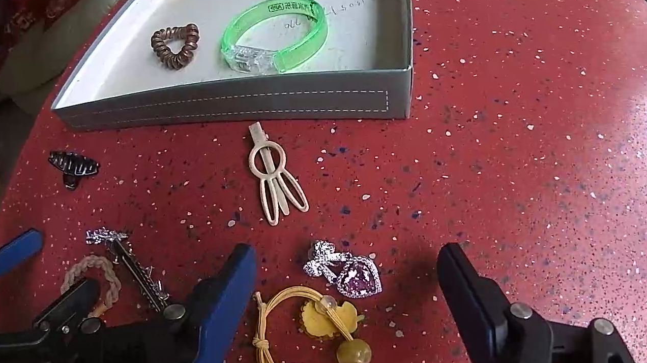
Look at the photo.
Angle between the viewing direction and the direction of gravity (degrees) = 28
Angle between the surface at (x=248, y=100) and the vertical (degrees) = 1
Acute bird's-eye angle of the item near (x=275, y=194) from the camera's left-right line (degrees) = 66
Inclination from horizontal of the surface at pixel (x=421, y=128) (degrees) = 0
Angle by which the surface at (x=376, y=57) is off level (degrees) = 0
